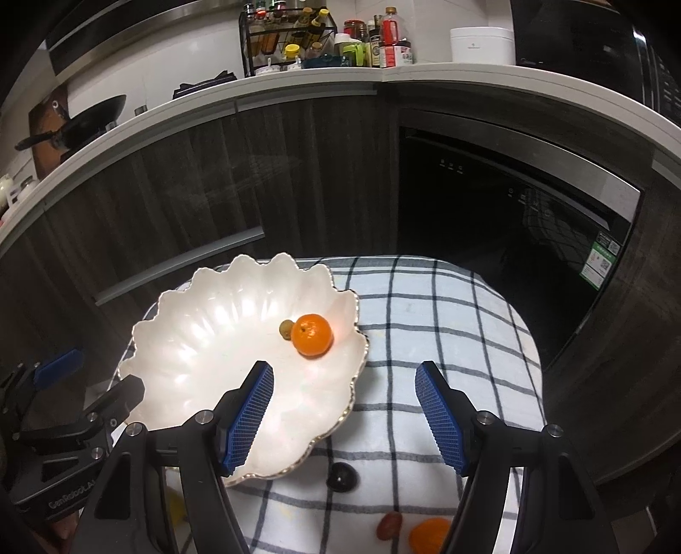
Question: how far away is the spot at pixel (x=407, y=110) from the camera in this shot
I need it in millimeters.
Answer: 522 millimetres

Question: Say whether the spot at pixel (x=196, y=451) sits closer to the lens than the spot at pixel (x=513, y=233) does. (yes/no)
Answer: yes

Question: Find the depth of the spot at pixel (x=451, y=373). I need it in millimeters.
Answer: 261 millimetres

